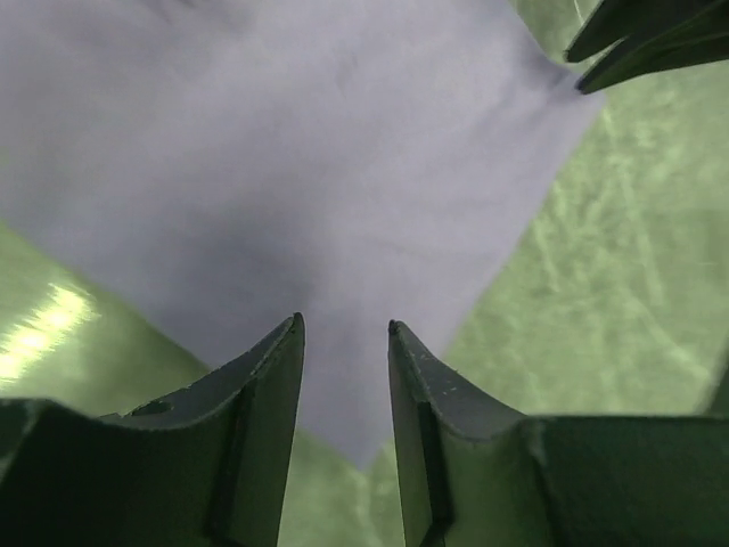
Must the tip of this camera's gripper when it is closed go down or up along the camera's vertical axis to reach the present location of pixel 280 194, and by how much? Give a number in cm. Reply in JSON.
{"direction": "up", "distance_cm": 5.6}

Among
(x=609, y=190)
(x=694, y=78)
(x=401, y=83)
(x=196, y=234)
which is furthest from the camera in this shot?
(x=694, y=78)

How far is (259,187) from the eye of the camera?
206 millimetres

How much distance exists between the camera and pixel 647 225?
0.35 metres

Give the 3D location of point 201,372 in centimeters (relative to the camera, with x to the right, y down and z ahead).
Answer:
(-7.0, 4.1, 19.3)

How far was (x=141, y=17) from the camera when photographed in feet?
0.60

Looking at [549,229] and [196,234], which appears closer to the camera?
[196,234]

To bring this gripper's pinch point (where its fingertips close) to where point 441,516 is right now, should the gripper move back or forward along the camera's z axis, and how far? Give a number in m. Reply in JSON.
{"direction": "back", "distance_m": 0.086}

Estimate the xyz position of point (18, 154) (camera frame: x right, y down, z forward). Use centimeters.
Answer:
(-12.8, -4.5, 16.4)

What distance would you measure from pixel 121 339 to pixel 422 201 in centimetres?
16.3

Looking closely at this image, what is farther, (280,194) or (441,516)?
(280,194)

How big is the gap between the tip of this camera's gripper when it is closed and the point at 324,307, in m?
0.07

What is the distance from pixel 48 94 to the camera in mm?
168

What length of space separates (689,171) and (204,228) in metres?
0.40

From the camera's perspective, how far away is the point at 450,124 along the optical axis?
0.852 feet

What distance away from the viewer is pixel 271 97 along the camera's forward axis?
20.9 centimetres

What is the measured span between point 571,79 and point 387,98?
0.16 m

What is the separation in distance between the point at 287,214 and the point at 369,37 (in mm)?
108

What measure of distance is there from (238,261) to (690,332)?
377 mm

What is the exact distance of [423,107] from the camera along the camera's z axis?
0.25 m

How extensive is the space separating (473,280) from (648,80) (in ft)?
0.81

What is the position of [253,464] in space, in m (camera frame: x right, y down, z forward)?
(-0.021, 0.035, 0.084)

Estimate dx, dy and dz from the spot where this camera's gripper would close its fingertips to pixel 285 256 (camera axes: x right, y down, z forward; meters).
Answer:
(-0.031, -0.027, 0.062)

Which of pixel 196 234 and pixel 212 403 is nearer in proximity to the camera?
pixel 212 403

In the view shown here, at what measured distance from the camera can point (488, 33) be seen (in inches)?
10.84

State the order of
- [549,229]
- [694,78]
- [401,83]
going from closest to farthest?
[401,83] → [549,229] → [694,78]

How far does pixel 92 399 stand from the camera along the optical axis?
17.4 centimetres
